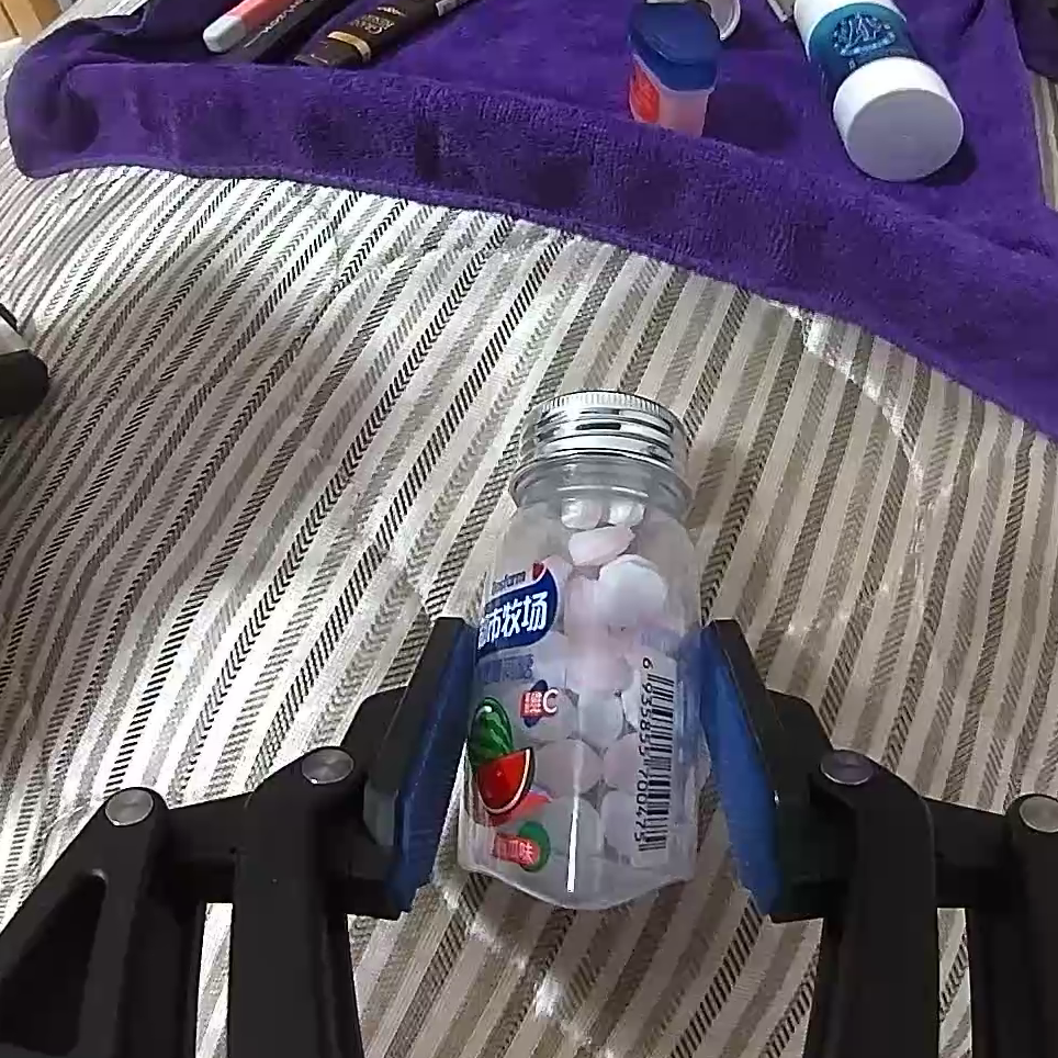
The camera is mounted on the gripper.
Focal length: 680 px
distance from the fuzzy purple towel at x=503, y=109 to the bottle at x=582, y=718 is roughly 125 mm
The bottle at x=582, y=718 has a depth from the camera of 91 mm.
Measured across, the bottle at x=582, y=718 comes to 33 mm.
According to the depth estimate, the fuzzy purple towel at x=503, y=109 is 135 mm from the camera.
